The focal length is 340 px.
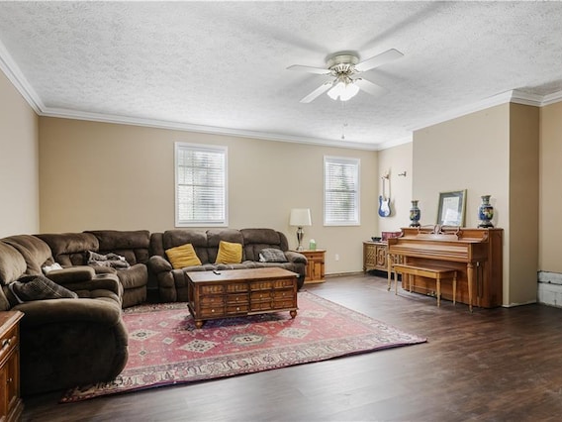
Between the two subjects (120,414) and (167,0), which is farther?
(167,0)

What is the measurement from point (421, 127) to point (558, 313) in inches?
128

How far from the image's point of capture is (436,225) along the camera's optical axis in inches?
208

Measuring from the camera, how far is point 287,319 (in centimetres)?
397

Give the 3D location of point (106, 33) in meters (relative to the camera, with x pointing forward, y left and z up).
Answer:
(2.90, 1.51, 1.53)

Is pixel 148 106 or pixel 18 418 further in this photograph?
pixel 148 106

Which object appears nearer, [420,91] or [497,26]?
[497,26]

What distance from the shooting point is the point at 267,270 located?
4281 mm

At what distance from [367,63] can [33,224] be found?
4675 millimetres

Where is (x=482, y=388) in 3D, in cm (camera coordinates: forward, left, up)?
(245, -140, -124)

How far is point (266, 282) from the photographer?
390 centimetres

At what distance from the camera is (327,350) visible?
10.1ft

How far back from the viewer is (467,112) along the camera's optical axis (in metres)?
5.11

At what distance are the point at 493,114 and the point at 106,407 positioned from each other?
5.45 metres

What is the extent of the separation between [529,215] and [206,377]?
469 cm

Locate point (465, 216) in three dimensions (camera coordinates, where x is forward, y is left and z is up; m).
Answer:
(5.12, -2.68, -0.08)

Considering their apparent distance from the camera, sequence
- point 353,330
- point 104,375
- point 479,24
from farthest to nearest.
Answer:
point 353,330
point 479,24
point 104,375

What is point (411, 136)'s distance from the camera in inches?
262

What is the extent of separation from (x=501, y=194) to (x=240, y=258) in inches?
152

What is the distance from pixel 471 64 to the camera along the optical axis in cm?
369

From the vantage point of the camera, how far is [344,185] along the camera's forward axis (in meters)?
7.40

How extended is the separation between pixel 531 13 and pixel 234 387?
3.62m

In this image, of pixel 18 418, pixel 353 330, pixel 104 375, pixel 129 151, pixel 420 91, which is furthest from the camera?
pixel 129 151
